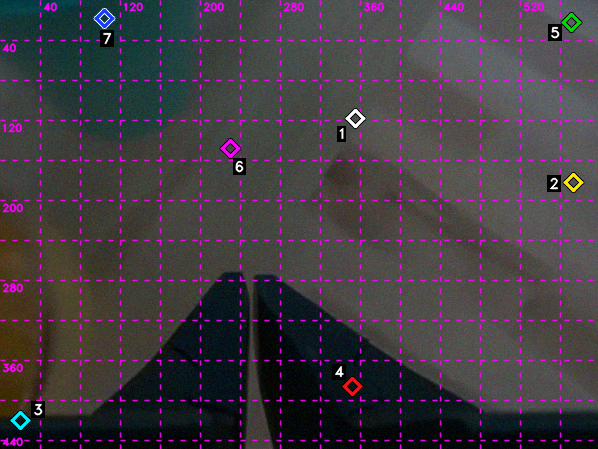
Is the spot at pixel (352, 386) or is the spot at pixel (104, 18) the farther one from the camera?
the spot at pixel (104, 18)

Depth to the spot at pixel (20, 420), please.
3.3 cm

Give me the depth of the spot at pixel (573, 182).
41.6 cm

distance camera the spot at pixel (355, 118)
24.8 cm

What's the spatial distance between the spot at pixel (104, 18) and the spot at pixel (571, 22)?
41.1 cm

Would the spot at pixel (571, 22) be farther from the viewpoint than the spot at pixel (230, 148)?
yes

